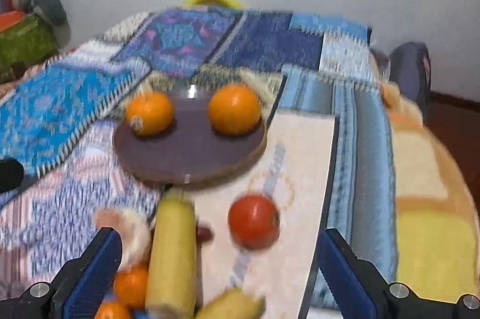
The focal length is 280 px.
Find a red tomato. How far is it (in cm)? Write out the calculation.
Position in the image: (252, 221)
Edge pixels: (227, 221), (280, 221)
Apparent span = 280 - 227 = 53 px
Actual span: about 4.7 cm
Distance = focal length * actual span / apparent span = 280 * 4.7 / 53 = 24.8 cm
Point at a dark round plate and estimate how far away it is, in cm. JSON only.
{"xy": [189, 150], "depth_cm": 34.3}
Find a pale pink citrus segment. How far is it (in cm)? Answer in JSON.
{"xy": [130, 231], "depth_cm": 23.0}
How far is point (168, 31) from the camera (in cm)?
57.4
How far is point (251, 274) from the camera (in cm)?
23.6
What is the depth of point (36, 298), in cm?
6.3
